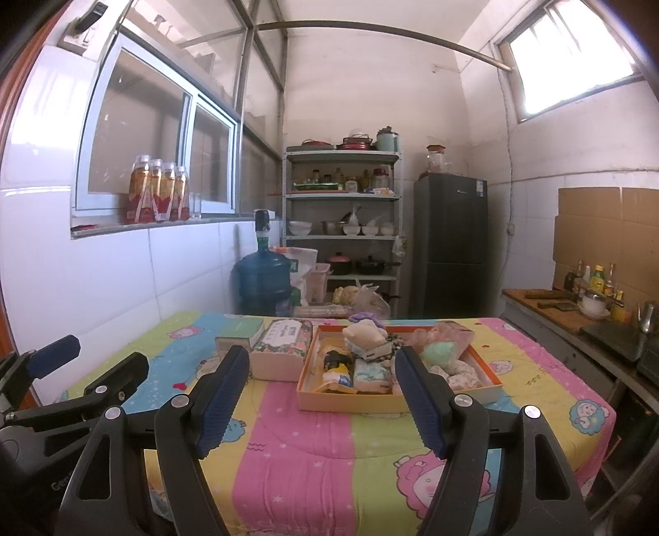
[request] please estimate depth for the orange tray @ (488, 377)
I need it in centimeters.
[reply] 32.3 cm
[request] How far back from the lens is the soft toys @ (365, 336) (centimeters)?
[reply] 36.4 cm
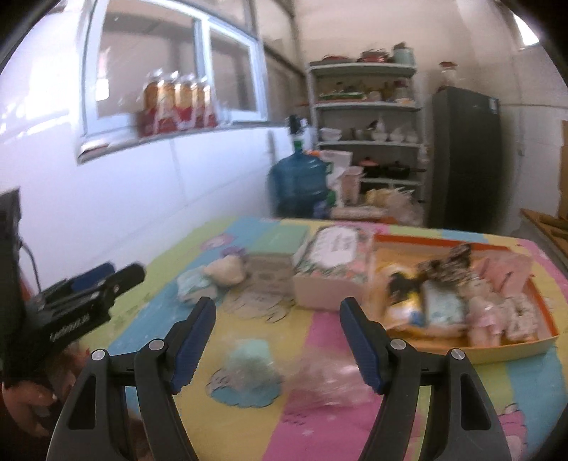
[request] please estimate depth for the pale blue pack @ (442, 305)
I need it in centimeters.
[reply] 19.1 cm
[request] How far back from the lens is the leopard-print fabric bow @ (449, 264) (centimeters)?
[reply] 21.4 cm
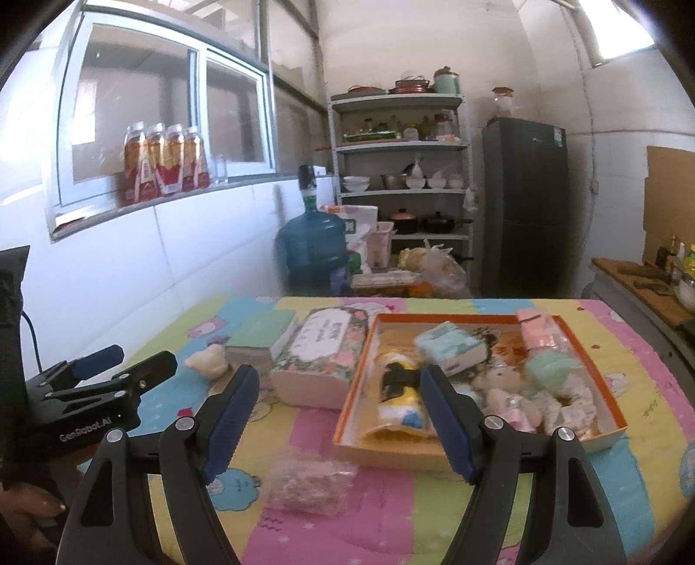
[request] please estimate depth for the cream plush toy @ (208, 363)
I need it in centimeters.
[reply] 31.3 cm
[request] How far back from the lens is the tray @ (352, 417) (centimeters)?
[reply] 24.6 cm
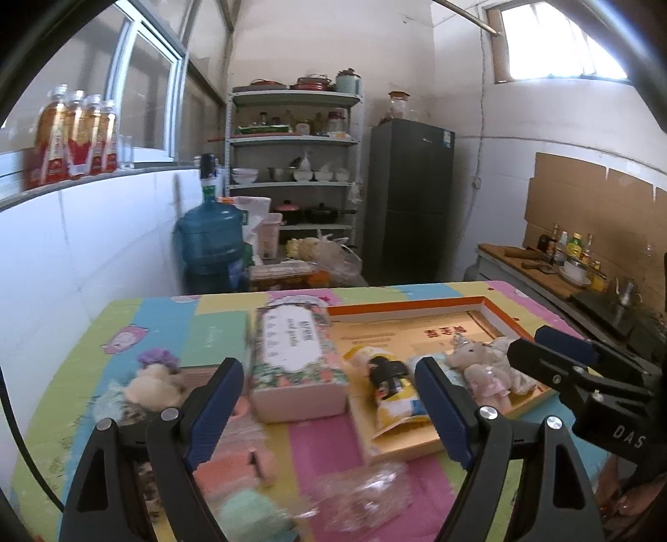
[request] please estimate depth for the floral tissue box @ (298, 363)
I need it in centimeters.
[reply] 22.1 cm
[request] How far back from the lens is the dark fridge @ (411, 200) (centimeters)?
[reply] 179.9 cm
